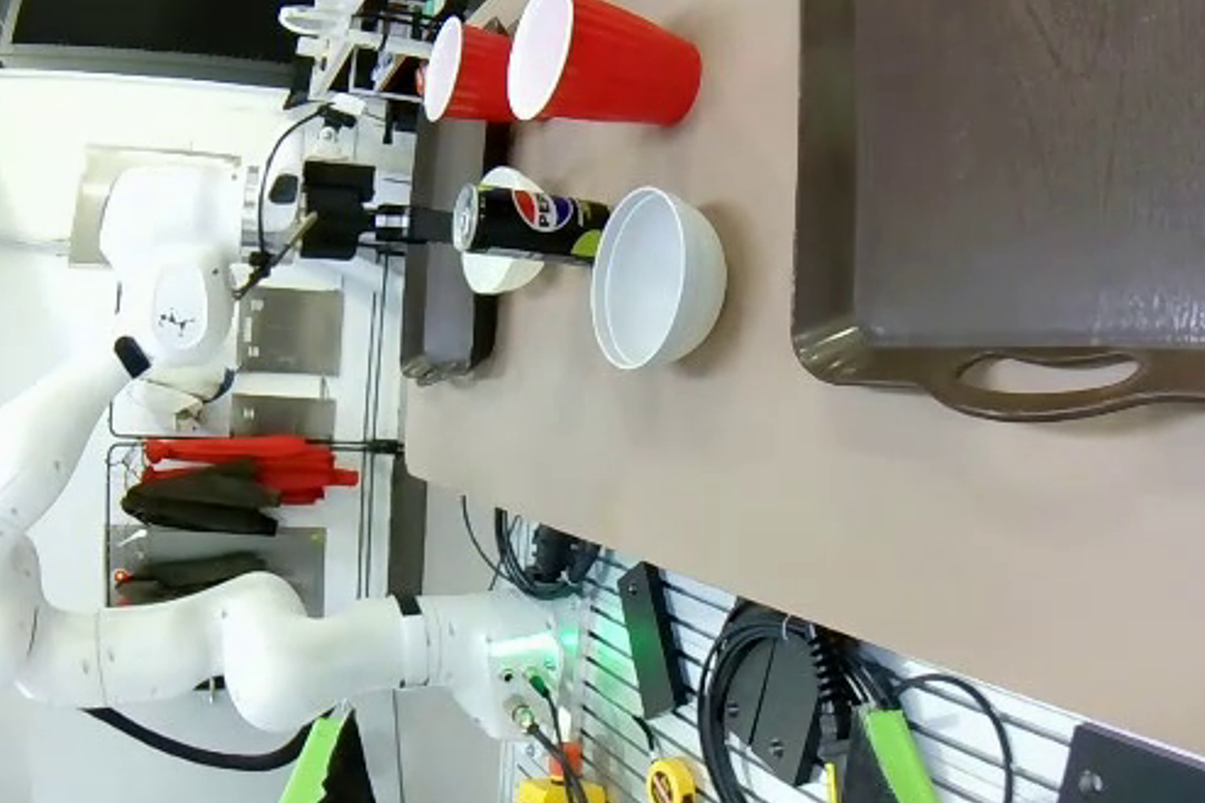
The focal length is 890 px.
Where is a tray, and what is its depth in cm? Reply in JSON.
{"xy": [1084, 128], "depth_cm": 29.5}
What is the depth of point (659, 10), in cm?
59.8
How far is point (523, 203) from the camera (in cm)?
61.6
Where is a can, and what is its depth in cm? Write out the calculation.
Location: (503, 220)
Edge pixels: (526, 256), (534, 190)
Span in pixels = √((534 − 526)² + (256 − 190)²) = 66 px
True span ≈ 4.9 cm
Distance from the camera = focal length × true span ÷ span in pixels = 890 × 4.9 ÷ 66 = 66.1 cm
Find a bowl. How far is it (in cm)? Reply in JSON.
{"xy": [635, 281], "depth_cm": 58.1}
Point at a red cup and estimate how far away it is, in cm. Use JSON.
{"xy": [596, 62], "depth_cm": 51.1}
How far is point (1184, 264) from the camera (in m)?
0.262
